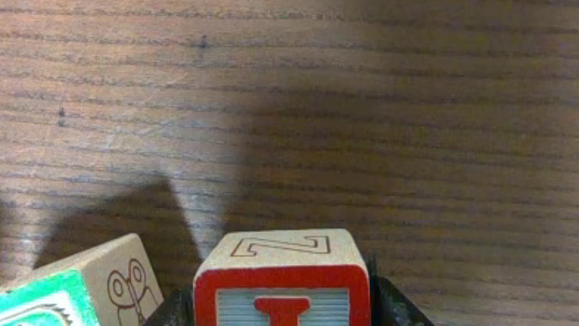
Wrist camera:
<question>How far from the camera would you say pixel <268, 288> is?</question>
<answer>8.1 cm</answer>
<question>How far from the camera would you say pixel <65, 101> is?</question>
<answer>11.2 cm</answer>
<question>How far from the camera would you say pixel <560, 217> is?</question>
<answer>10.9 cm</answer>
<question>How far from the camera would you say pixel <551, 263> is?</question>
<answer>10.9 cm</answer>
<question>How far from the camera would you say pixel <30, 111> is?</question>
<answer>11.2 cm</answer>
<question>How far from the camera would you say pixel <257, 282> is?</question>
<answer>8.1 cm</answer>
